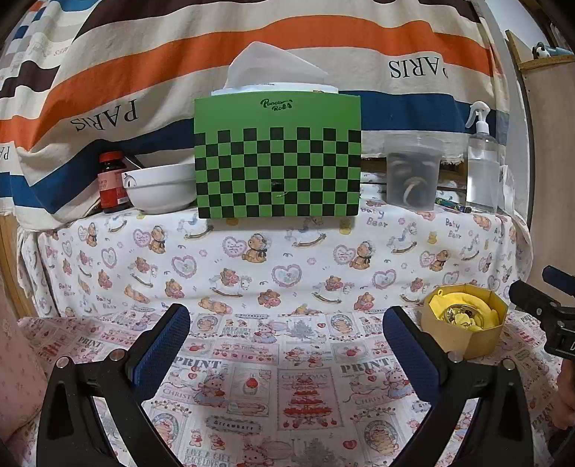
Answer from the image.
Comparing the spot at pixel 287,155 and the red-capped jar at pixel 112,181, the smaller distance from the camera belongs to the spot at pixel 287,155.
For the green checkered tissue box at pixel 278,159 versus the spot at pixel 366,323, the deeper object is the spot at pixel 366,323.
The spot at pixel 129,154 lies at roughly 0.30m from the camera.
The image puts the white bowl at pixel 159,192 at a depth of 0.24m.
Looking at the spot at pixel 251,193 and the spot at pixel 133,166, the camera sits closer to the spot at pixel 251,193.
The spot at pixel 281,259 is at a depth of 0.27m.
